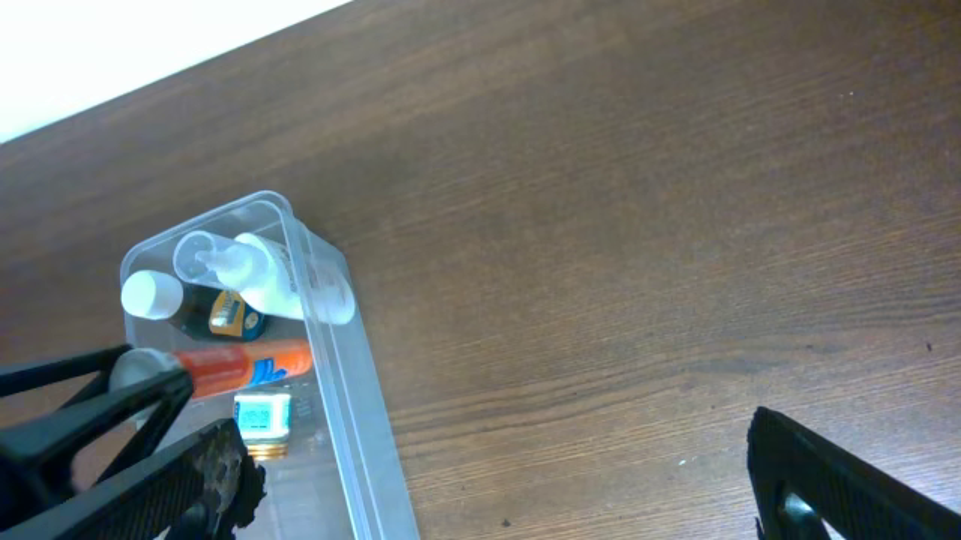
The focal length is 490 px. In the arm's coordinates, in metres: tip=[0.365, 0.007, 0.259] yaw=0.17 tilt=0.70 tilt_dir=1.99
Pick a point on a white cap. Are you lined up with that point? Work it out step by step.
White cap: at (152, 294)
Going straight down, the gripper lands at: (553, 405)
Error right in the image ≈ -0.243 m
Error up in the image ≈ 0.068 m
Image right, in the arm's axes = (cos(yaw), sin(yaw)) = (cos(0.17), sin(0.17)) = (0.986, 0.169)
Image up, in the arm's axes = (-sin(yaw), cos(yaw)) = (-0.169, 0.986)
Move = error right × image right + error up × image up = -0.243 × (0.986, 0.169) + 0.068 × (-0.169, 0.986) = (-0.251, 0.026) m
Goal = tip + move = (0.365, 0.007) + (-0.251, 0.026) = (0.114, 0.033) m
Distance to move = √((-0.251)² + 0.026²) = 0.252 m
Lined up (within 0.02 m)? 0.252 ≥ 0.02, so no
